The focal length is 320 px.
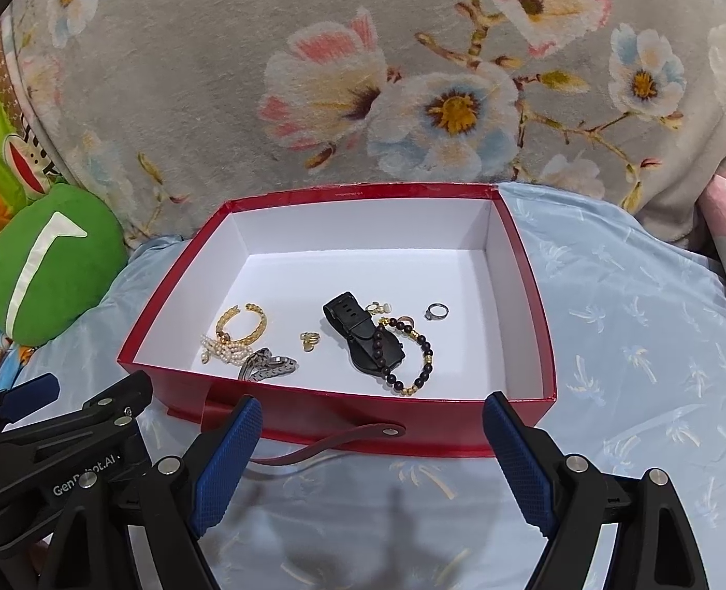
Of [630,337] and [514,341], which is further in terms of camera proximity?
[630,337]

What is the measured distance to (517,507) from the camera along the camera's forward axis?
0.173m

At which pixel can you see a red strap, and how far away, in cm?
(319,446), 18.6 cm

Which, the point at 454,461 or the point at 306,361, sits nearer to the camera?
the point at 454,461

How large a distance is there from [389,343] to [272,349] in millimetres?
119

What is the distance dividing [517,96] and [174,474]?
1.584 feet

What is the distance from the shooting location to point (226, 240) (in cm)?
37.9

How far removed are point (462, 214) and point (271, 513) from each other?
34.6cm

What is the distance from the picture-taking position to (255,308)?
34.9cm

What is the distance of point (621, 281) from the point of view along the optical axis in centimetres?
32.3

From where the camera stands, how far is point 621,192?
0.386m

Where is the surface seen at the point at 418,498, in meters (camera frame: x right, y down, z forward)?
(0.039, 0.145, 0.194)

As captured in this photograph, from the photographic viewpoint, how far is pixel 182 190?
18.14 inches

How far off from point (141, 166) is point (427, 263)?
1.593ft

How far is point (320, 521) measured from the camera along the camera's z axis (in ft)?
0.614

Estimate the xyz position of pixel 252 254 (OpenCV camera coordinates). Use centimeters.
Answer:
(-15.5, -5.8, 43.1)

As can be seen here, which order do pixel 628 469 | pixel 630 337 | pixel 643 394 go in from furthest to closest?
pixel 630 337 → pixel 643 394 → pixel 628 469

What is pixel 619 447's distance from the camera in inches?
7.26
